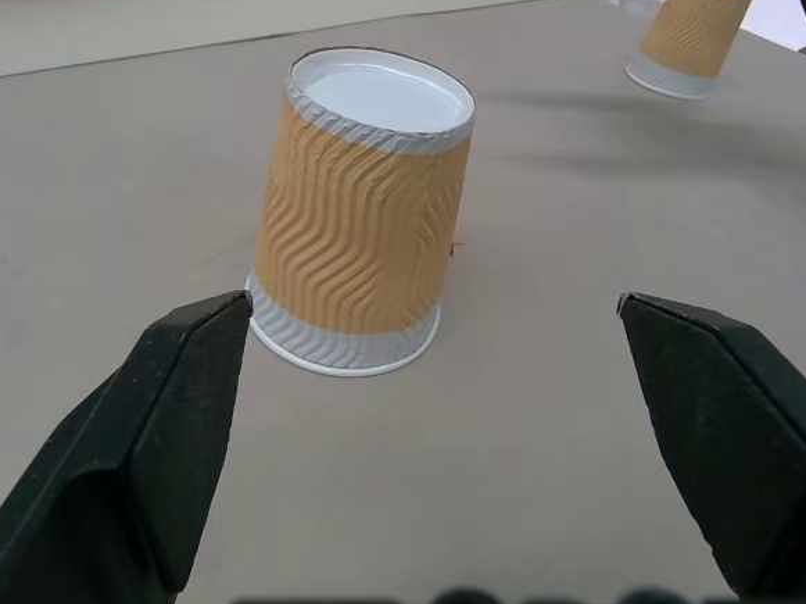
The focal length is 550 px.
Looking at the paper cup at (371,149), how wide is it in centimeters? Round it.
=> 6 centimetres
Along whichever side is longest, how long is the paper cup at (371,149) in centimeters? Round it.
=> 10 centimetres
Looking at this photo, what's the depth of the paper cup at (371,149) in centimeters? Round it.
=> 14 centimetres
